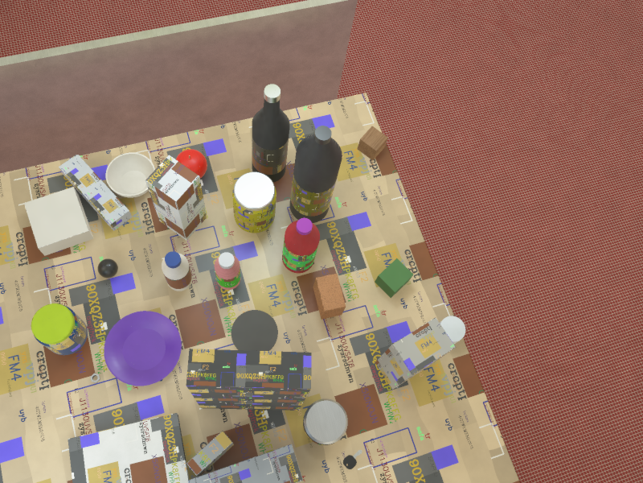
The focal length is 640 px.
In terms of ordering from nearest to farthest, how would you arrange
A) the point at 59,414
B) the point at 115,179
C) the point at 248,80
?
the point at 59,414
the point at 115,179
the point at 248,80

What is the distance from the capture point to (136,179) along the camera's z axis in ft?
4.601

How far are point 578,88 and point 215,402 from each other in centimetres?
188.8

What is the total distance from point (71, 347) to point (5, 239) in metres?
0.295

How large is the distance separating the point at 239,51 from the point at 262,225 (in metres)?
0.449

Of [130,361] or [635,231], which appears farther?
[635,231]

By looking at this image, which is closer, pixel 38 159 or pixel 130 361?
pixel 130 361

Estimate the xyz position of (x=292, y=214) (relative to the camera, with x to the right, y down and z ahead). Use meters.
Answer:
(-0.063, -0.059, 1.413)

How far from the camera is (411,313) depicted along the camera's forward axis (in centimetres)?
135.8

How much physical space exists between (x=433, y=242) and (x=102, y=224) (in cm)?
111.3

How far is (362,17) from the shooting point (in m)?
2.403

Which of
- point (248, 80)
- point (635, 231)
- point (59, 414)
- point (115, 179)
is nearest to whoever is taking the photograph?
point (59, 414)

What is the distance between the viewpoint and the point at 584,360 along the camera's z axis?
200.5 centimetres

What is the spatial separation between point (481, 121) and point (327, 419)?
1.422 m

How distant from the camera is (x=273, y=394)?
1.058m

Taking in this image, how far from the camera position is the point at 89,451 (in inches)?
46.46

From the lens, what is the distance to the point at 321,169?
3.891 ft

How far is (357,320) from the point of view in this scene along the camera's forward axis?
4.400 ft

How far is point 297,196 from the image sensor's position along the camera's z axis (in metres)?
1.315

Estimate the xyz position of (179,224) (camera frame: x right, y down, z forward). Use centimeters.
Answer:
(-28.7, -3.5, 129.4)

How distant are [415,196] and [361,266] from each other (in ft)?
2.718

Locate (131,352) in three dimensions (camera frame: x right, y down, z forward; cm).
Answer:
(-37.7, 21.9, 126.9)
